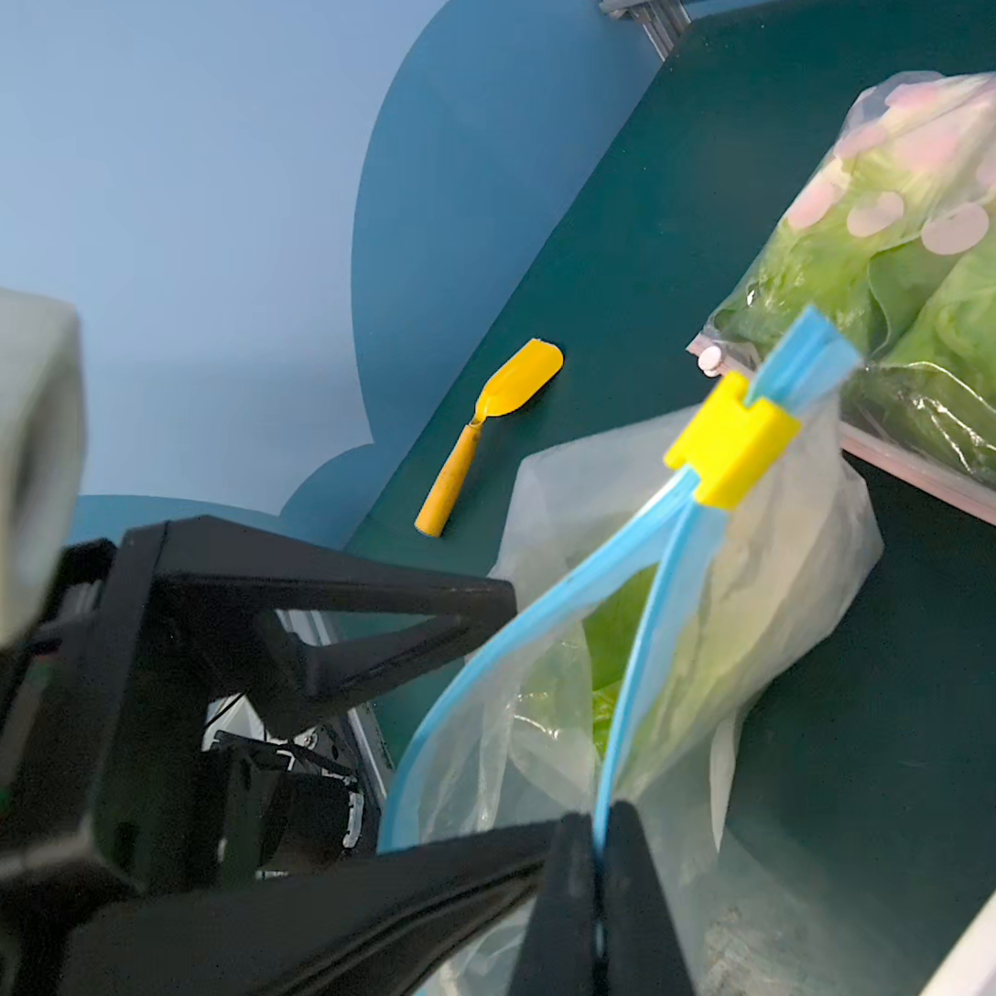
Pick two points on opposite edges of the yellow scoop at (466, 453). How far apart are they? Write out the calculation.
Real size ~ 20.5 cm
Opposite edges: (415, 525), (546, 342)
Size in pixels = sqrt((546 - 415)**2 + (525 - 342)**2) = 225 px
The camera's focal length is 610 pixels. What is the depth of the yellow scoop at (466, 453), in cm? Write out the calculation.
Depth = focal length * real size / size in pixels = 610 * 20.5 / 225 = 55.6 cm
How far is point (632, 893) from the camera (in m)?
0.075
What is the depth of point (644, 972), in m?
0.064
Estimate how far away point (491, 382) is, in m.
0.603
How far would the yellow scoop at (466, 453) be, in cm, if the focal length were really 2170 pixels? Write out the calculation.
Depth = focal length * real size / size in pixels = 2170 * 20.5 / 225 = 197.7 cm
